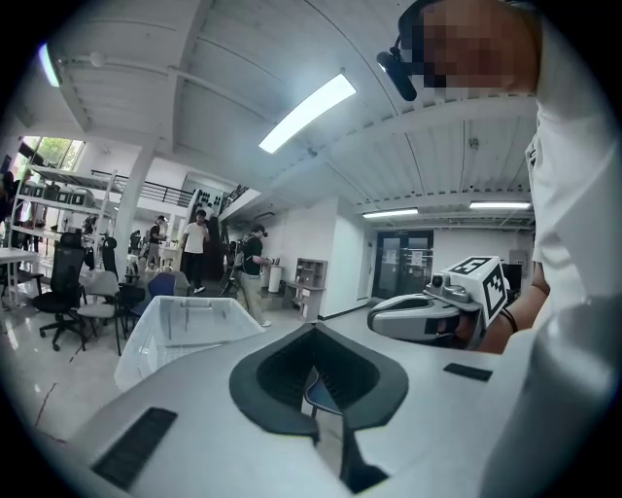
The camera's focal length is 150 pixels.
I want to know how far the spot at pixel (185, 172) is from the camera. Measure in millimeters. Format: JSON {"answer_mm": 6002}
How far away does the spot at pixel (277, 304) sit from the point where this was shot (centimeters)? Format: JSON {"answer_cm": 334.2}
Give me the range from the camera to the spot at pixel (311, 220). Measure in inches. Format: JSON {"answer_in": 143.7}
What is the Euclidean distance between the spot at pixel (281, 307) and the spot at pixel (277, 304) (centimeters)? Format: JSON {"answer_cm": 13.7}
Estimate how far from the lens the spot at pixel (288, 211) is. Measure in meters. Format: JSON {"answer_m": 4.419}
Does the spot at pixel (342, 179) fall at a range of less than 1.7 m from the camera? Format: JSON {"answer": false}
